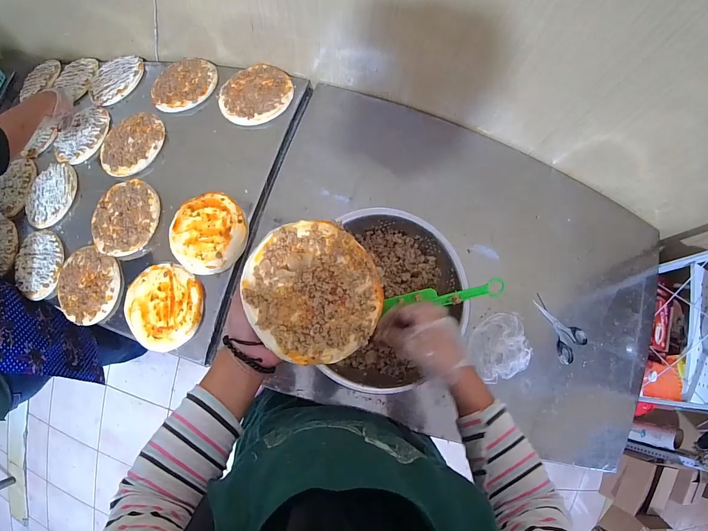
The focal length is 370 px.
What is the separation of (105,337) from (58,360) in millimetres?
333

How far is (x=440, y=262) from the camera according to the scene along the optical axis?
54.1cm

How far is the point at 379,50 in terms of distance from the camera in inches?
23.19

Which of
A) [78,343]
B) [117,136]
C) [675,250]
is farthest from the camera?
[675,250]

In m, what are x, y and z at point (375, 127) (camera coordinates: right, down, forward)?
(0.044, -0.277, 0.713)

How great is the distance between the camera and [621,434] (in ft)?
1.96

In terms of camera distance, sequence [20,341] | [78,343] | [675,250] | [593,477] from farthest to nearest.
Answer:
[593,477], [675,250], [78,343], [20,341]

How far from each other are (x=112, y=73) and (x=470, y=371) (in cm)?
93.8

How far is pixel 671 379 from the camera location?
82.1cm

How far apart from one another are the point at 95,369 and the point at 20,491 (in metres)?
1.20

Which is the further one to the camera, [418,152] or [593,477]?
[593,477]

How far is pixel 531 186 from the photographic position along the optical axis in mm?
714

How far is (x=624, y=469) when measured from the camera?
1057 mm

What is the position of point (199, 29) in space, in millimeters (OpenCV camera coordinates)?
(-300, -496, 604)

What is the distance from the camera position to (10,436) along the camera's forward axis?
1020 millimetres

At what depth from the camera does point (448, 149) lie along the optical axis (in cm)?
71.5

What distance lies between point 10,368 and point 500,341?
90.5 centimetres

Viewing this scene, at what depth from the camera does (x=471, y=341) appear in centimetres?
63.1

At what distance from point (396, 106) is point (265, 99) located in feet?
0.86

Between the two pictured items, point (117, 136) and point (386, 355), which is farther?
point (117, 136)

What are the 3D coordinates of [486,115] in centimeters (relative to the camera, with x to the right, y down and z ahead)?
(26.3, -30.4, 66.8)

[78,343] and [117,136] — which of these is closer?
[117,136]

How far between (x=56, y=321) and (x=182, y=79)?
1.962 feet
